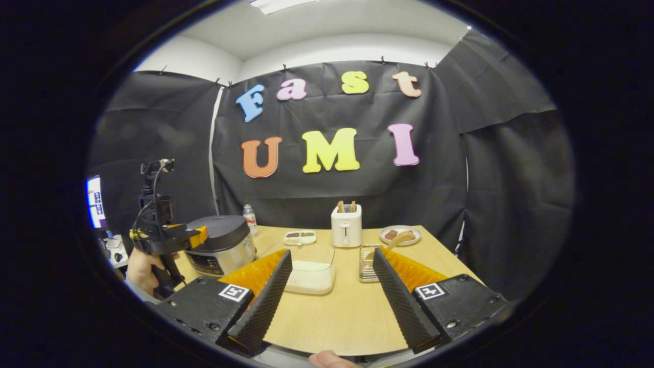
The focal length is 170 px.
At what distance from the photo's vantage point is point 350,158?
100.6cm

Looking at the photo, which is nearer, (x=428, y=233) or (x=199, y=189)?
(x=428, y=233)

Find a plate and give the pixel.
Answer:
(400,243)

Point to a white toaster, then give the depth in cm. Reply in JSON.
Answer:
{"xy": [345, 232], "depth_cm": 65.1}

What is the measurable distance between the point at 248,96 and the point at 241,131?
369mm

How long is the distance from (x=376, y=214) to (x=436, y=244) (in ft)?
1.515

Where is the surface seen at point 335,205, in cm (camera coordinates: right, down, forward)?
(3.8, 12.2, 102.1)

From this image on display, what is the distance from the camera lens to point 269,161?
106.2cm

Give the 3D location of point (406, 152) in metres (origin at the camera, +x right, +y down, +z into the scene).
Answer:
(0.477, -0.248, 0.909)

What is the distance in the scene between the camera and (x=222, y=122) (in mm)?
1071

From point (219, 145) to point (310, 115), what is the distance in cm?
79.4

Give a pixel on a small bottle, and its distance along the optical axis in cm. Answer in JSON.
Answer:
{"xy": [250, 219], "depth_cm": 78.0}

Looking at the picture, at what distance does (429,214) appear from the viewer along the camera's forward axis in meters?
0.913

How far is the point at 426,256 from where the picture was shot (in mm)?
491

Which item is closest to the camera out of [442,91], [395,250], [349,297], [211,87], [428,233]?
[349,297]

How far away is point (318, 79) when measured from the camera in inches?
39.18

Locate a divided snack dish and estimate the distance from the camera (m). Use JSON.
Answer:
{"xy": [299, 237], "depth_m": 0.774}

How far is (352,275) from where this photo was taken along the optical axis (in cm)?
45.1

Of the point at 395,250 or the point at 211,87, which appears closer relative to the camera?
the point at 395,250

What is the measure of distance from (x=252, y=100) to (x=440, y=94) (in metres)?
1.473

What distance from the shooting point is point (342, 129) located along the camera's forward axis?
1014mm
